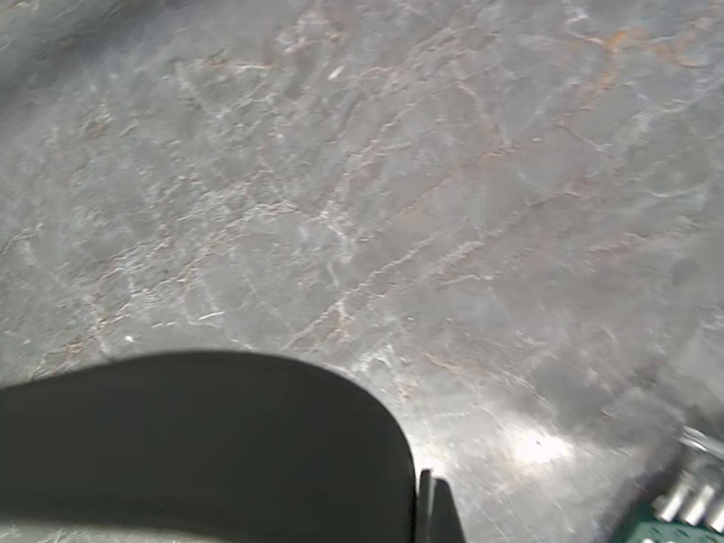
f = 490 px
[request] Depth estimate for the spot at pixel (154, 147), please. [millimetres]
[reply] approximately 257 mm
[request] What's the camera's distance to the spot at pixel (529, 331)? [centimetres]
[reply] approximately 23.8 cm
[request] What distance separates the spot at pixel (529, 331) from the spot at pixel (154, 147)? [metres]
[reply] approximately 0.210 m
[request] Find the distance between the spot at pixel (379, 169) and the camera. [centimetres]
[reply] approximately 23.9 cm
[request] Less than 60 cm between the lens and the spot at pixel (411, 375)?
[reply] yes
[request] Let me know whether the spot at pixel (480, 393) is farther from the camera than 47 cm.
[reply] no
